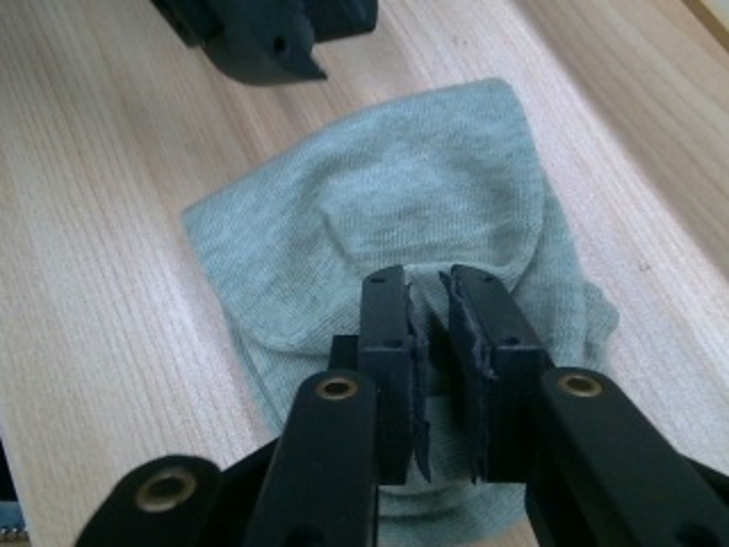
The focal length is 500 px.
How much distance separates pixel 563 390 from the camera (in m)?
0.060

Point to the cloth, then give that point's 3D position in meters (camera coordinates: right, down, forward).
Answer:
[392, 215], at (0.006, -0.011, 0.096)

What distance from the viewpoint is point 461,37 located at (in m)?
0.143

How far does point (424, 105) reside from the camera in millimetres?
96

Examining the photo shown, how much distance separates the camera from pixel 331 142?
0.322 feet

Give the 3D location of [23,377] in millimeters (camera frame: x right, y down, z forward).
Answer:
(-86, 26, 128)

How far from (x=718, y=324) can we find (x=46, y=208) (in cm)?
17.8

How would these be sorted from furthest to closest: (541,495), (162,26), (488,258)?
1. (162,26)
2. (488,258)
3. (541,495)

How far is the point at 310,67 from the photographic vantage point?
9.6 cm

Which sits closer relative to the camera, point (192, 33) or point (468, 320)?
point (468, 320)

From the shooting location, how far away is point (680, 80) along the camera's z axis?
0.441ft

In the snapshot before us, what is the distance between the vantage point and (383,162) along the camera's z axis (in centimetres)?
9.7

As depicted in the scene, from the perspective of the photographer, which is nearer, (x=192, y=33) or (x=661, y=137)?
(x=192, y=33)

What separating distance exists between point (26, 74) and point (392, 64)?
0.364 feet

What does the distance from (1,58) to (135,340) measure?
102mm

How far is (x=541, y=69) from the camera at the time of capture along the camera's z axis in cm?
13.9

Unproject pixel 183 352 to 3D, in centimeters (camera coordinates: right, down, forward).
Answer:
(-4.5, 2.0, 12.6)

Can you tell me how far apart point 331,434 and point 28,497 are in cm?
10.6
